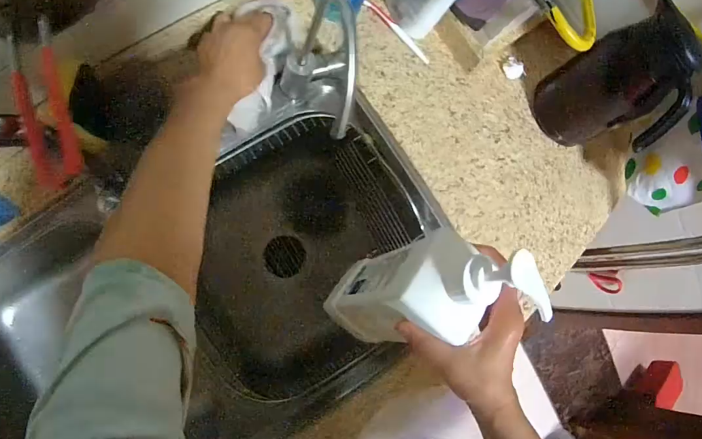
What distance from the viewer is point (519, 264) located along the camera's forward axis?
258 millimetres

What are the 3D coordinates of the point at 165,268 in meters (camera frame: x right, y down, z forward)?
(-0.135, 0.039, 0.276)

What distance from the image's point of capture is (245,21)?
16.20 inches

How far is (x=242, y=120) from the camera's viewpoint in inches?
19.36

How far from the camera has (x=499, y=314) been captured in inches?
12.71

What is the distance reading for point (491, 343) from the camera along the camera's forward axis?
0.317 m

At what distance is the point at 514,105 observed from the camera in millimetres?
583

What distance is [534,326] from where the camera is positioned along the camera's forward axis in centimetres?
136.0

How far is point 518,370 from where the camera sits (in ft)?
4.243

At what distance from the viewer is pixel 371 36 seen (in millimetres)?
525

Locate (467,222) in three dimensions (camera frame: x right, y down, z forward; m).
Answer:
(0.160, 0.007, 0.540)
